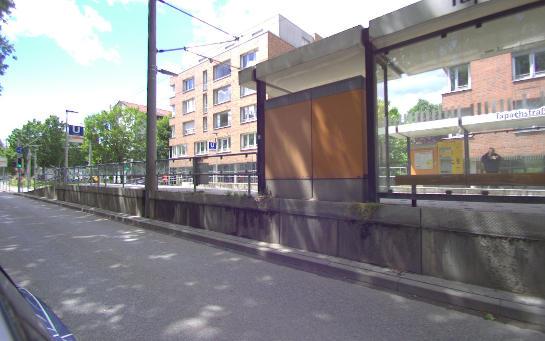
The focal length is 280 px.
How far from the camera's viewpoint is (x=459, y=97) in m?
17.1

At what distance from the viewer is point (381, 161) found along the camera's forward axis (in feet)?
13.6

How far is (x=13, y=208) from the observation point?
1315 cm

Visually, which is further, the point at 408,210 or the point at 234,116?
the point at 234,116

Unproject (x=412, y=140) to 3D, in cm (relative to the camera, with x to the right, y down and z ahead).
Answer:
(196, -38, 385)

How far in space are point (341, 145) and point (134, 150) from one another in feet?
199

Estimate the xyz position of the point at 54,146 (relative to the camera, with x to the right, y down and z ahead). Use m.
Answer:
(-49.07, -5.16, 64.84)

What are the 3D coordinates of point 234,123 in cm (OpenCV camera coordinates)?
(-362, -482, 3048)

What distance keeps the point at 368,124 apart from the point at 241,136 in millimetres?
26311

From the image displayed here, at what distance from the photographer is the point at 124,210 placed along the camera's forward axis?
32.2ft

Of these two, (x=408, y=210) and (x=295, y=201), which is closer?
(x=408, y=210)

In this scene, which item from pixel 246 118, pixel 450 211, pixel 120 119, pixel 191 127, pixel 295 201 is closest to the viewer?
pixel 450 211

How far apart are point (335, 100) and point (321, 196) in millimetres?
1541

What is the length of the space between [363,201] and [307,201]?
3.18 ft

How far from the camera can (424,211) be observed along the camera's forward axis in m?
3.64

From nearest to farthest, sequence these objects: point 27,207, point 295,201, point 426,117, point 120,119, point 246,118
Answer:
1. point 426,117
2. point 295,201
3. point 27,207
4. point 246,118
5. point 120,119

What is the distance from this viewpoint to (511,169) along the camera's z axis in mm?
3358

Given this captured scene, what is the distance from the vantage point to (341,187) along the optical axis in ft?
14.9

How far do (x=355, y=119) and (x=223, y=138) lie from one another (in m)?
28.7

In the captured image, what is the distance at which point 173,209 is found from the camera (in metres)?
7.82

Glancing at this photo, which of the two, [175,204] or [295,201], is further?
[175,204]

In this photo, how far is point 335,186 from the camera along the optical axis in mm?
4583

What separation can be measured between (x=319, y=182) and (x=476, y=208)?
2.16m
